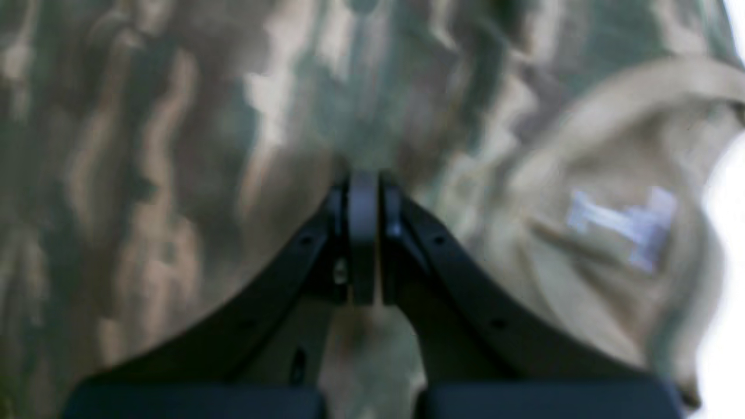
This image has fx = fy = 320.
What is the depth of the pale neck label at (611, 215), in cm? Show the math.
True size ≈ 5.3 cm
Edges: (571, 202), (668, 234)
Size in pixels = √((668 - 571)² + (234 - 202)²) = 102 px
Distance = focal length × true size / size in pixels = 320 × 5.3 / 102 = 16.6 cm
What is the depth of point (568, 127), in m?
0.154
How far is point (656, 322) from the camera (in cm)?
15.7
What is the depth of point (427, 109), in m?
0.155
